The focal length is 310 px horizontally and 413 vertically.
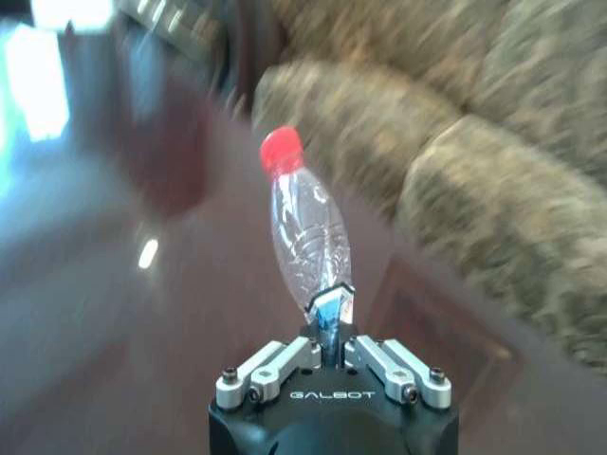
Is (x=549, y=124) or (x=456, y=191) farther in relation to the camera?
(x=549, y=124)

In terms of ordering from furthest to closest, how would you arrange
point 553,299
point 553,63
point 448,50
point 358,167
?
1. point 448,50
2. point 553,63
3. point 358,167
4. point 553,299

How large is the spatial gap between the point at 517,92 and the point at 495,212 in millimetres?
521

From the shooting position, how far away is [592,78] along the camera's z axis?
86.2cm

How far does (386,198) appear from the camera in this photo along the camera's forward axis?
0.759 meters

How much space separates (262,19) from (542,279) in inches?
36.50

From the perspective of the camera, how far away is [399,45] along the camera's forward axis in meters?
1.131

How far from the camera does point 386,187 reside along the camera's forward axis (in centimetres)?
75.5

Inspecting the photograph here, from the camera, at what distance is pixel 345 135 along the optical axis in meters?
0.792

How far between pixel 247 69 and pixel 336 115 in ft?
1.370

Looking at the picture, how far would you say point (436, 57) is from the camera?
3.543 ft

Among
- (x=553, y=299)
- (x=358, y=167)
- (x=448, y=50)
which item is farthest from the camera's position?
(x=448, y=50)

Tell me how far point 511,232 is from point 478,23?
26.57 inches

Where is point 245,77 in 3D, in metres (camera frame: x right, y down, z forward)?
(-0.214, -0.403, 1.066)

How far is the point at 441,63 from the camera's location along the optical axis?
1.074 metres

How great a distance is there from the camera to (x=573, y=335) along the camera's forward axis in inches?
23.15

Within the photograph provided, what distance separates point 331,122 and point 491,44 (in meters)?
0.619

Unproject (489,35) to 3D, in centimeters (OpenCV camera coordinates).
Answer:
(59.7, -48.2, 100.0)

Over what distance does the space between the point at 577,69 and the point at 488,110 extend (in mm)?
223

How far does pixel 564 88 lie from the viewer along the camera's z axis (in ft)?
2.928

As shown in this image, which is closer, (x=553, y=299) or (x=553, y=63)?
(x=553, y=299)

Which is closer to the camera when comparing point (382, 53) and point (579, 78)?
point (579, 78)

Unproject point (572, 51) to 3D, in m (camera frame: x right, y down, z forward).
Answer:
(0.760, -0.388, 0.878)
